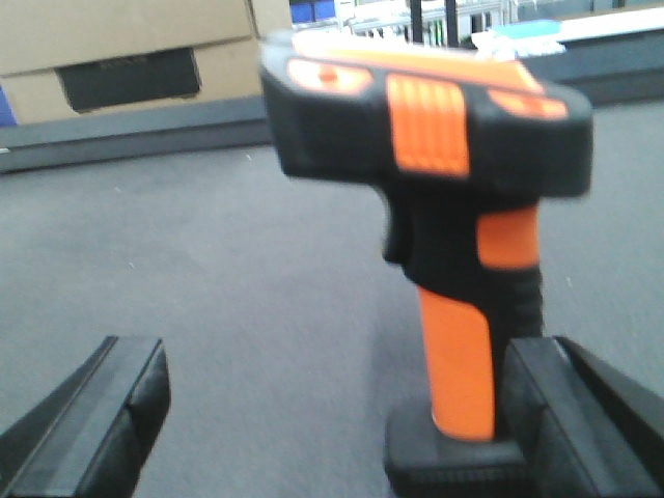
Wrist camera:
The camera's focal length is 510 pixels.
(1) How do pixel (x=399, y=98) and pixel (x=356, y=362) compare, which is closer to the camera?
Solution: pixel (x=399, y=98)
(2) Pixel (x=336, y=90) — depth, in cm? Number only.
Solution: 14.2
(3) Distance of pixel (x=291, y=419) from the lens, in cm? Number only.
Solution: 27.6
